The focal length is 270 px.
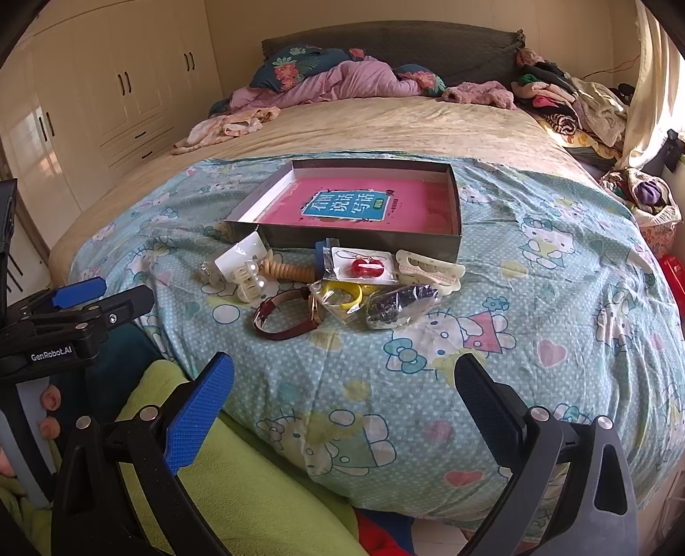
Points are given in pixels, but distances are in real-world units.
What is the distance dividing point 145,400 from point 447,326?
29.0cm

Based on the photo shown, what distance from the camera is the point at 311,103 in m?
1.40

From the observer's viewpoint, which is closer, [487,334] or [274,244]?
[487,334]

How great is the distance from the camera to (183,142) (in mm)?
1037

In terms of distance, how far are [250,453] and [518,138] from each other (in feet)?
3.40

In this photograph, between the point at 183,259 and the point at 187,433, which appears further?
the point at 183,259

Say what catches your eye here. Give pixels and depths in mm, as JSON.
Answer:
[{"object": "empty box", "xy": [361, 238], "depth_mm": 295}, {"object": "bed", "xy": [547, 300], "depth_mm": 232}]

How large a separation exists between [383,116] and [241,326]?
92.6 cm

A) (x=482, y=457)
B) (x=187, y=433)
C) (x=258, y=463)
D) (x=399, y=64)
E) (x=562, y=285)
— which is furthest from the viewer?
(x=399, y=64)

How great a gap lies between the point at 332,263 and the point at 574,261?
12.60 inches

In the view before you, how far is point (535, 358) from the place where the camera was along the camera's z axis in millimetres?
193

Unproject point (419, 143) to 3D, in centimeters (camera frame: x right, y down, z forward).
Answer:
(19.6, -34.7, 62.0)

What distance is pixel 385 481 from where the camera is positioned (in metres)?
0.19

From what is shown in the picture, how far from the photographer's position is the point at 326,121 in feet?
2.95

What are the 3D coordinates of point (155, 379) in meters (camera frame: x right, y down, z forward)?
(-0.178, 0.096, 0.200)

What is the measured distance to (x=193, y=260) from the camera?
35.3cm

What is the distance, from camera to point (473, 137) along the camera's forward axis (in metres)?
0.67

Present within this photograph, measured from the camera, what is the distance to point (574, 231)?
0.970 feet
